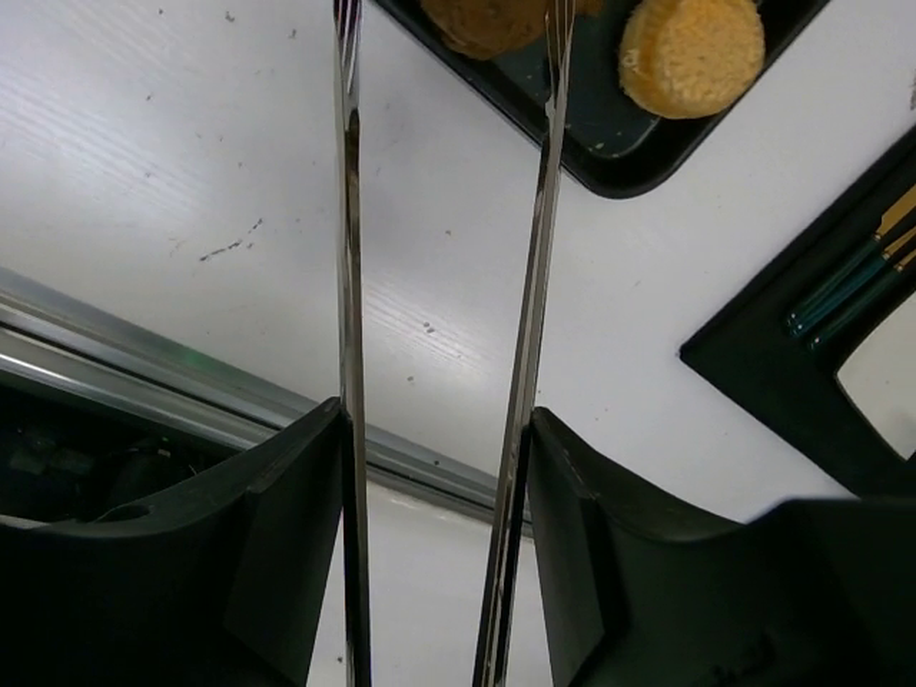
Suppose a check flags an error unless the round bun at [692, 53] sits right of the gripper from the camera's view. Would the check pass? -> yes
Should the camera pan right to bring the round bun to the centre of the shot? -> yes
